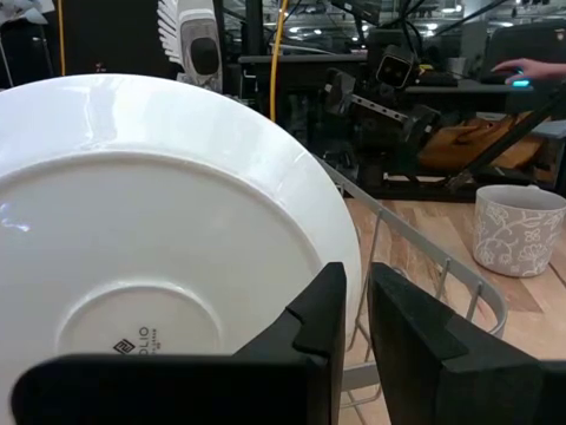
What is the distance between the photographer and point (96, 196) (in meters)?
0.110

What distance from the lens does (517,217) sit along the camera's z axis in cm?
43.0

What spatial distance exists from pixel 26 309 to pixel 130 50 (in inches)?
104.20

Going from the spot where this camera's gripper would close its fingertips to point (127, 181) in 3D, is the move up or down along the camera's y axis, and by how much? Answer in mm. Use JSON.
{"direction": "up", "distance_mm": 29}

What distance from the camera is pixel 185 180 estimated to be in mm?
114

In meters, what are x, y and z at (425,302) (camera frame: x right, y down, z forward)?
(0.029, 0.019, 0.077)

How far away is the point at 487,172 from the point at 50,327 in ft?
2.797

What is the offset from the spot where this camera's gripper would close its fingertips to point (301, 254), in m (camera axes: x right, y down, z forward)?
(-0.012, -0.006, 0.019)

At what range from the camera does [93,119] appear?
11.2cm

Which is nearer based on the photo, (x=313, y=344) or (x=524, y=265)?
(x=313, y=344)

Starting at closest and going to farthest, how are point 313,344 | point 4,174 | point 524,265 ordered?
point 313,344, point 4,174, point 524,265

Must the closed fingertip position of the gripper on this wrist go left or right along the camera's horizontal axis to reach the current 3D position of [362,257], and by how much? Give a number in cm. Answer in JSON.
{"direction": "right", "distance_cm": 9.0}

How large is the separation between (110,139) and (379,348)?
90mm

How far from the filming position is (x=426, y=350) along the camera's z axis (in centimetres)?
5.9

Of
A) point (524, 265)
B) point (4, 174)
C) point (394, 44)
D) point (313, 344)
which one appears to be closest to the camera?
point (313, 344)

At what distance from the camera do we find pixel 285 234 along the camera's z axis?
0.410ft

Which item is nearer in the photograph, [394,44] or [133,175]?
[133,175]

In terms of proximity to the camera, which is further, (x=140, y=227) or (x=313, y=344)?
(x=140, y=227)

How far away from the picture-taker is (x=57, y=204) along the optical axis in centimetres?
10.8

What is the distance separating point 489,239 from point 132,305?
0.460m

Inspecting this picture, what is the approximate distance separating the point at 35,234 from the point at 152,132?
4.2cm

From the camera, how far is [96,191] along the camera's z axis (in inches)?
4.31

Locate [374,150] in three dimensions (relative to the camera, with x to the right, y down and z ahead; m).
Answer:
(0.160, -0.108, 0.657)

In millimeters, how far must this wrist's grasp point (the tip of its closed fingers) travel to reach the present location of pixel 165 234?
55

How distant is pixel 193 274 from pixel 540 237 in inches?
18.23

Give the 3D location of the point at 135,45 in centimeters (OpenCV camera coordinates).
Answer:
(-89.8, -101.7, 239.3)

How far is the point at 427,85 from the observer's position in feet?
3.241
